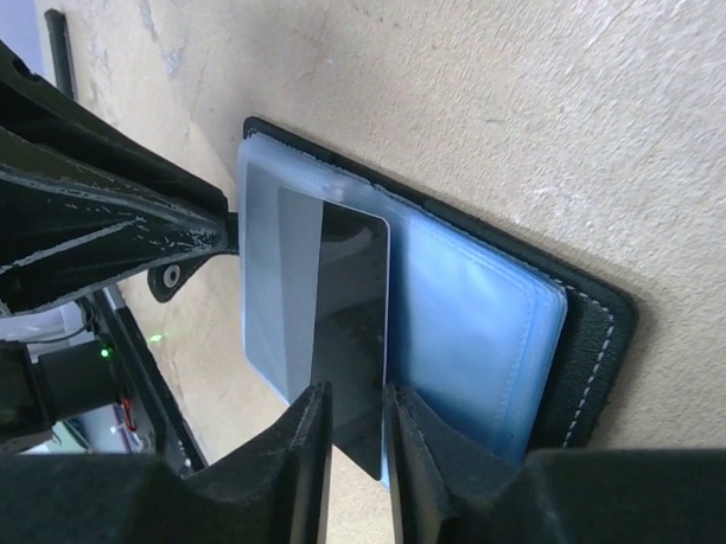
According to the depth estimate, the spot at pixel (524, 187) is 113 mm from the camera.
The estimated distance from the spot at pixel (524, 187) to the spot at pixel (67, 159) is 135 mm.
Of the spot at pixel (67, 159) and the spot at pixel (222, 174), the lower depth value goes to the spot at pixel (67, 159).
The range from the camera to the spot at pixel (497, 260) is 115 mm.
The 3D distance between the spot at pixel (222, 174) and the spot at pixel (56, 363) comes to 316 mm.
